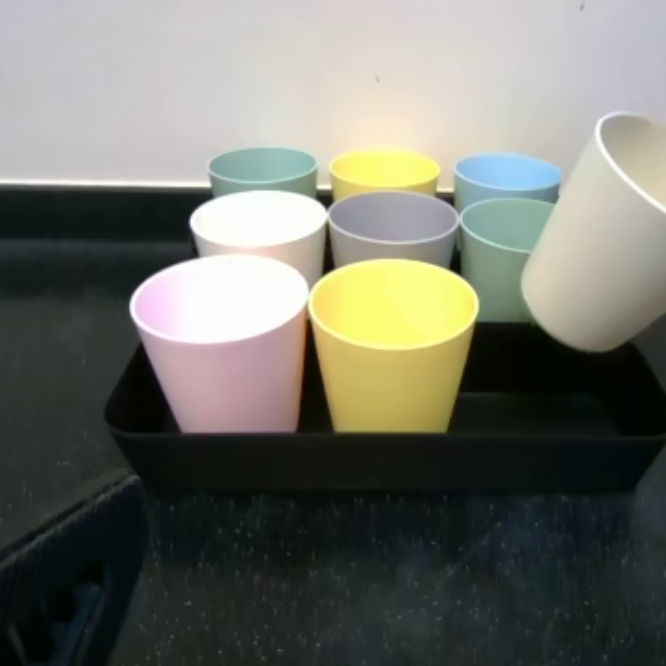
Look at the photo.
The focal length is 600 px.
If the yellow cup at column 394, row 306 were pulled directly toward the pink cup at column 217, row 308, would it move to the right or left in the image?
A) left B) right
Answer: A) left
If I crop a thin strip at a time from the left side, which of the yellow cup at column 394, row 306 or the pink cup at column 217, row 308 stays in the picture longer?
A) the yellow cup B) the pink cup
Answer: A) the yellow cup
Suppose the black tray at column 537, row 441 gets nudged to the right in the picture; would it end up more centred?
A) no B) yes
Answer: A) no
Which side of the photo is the black tray at column 537, row 441 on, left or right?
A) left B) right
Answer: B) right
